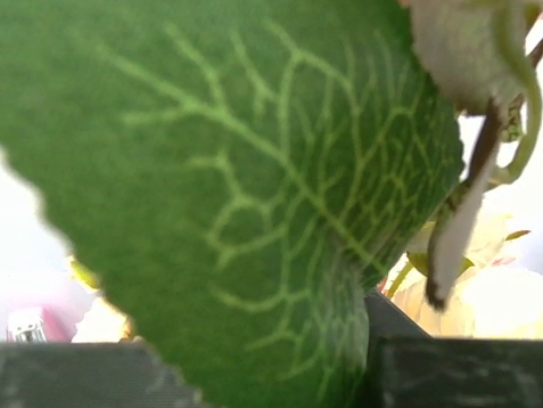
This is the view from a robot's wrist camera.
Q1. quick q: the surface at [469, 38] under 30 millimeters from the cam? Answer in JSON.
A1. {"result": false}

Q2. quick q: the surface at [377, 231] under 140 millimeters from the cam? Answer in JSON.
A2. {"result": true}

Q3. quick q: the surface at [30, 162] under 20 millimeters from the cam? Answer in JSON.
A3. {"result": false}

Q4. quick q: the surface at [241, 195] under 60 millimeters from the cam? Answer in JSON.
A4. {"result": true}

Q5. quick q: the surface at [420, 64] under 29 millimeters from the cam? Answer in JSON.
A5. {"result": false}

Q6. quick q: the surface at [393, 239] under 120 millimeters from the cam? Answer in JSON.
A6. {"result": true}

